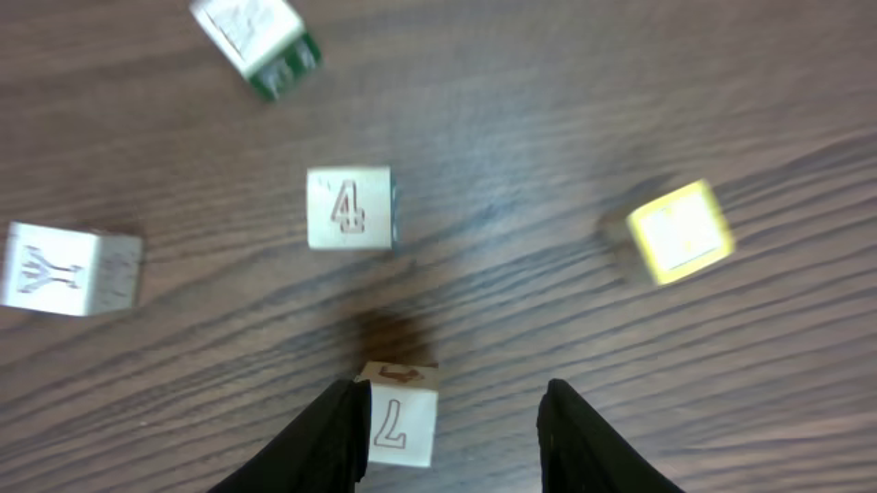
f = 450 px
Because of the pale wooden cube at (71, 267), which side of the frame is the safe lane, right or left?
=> right
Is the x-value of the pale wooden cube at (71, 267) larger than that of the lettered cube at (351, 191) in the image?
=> no
